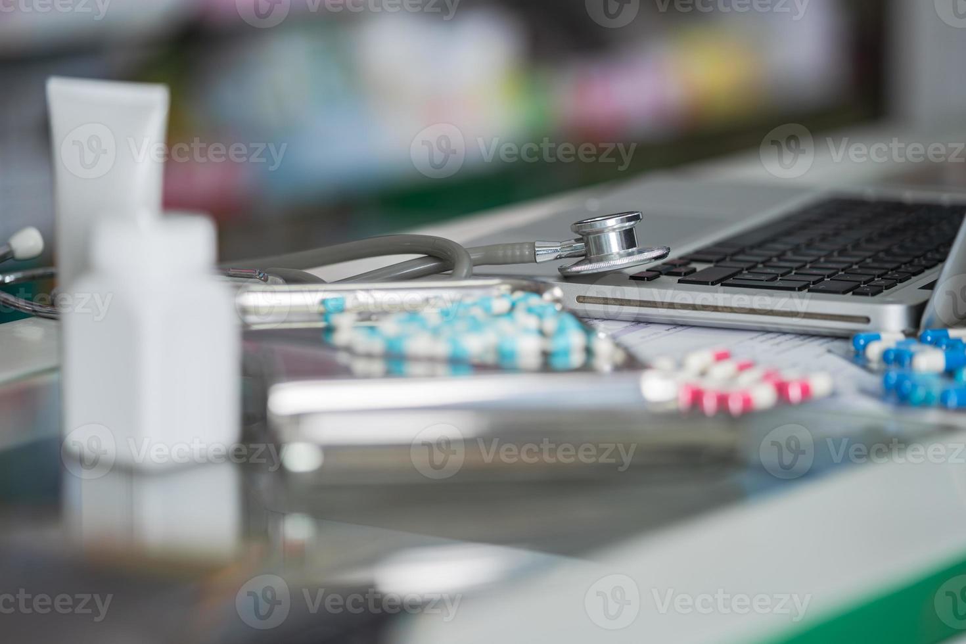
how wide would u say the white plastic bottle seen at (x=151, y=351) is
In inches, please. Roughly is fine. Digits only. 2
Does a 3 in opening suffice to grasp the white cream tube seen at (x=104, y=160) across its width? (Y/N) Y
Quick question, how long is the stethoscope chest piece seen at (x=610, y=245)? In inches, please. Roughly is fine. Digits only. 2
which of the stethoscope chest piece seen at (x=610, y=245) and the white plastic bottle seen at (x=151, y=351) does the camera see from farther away stethoscope chest piece
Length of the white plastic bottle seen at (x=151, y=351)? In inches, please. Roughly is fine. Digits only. 3
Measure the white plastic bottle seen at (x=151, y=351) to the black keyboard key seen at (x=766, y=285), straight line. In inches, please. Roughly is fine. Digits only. 12
